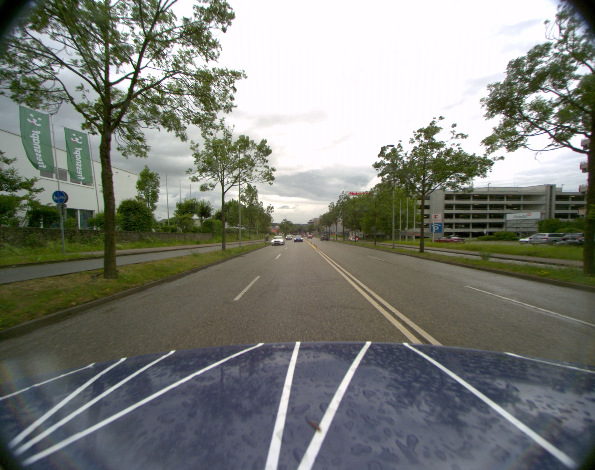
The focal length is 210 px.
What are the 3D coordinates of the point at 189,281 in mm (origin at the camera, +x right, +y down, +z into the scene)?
(-4470, 1777, 8531)

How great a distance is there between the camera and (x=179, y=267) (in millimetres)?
9489

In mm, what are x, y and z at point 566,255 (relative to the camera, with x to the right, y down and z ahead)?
(17442, 1152, 13596)

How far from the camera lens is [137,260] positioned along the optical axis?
11039 mm

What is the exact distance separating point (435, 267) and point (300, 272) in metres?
7.51

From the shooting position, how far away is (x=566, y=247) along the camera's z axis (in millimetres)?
14501

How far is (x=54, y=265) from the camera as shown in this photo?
8.61m

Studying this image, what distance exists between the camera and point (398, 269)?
33.4ft

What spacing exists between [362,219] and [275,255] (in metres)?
47.1

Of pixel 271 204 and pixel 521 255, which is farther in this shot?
pixel 271 204

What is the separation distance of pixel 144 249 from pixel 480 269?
2257 cm

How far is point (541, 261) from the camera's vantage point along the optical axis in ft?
44.2

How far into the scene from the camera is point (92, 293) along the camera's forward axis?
17.8ft

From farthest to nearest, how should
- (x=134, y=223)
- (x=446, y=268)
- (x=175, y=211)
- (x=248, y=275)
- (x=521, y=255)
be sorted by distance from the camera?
(x=175, y=211)
(x=134, y=223)
(x=521, y=255)
(x=446, y=268)
(x=248, y=275)

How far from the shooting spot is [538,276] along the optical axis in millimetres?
7852

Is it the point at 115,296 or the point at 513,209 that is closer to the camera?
the point at 115,296

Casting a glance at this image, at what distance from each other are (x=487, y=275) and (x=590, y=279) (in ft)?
8.52

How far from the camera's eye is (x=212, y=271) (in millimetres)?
10227

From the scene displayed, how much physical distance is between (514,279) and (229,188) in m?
16.5

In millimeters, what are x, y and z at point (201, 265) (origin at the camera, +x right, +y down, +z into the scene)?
(-5124, 1477, 10973)

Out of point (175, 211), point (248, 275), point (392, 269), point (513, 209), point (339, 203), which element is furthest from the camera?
point (513, 209)

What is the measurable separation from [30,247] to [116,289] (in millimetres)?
10848

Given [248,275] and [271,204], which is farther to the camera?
[271,204]
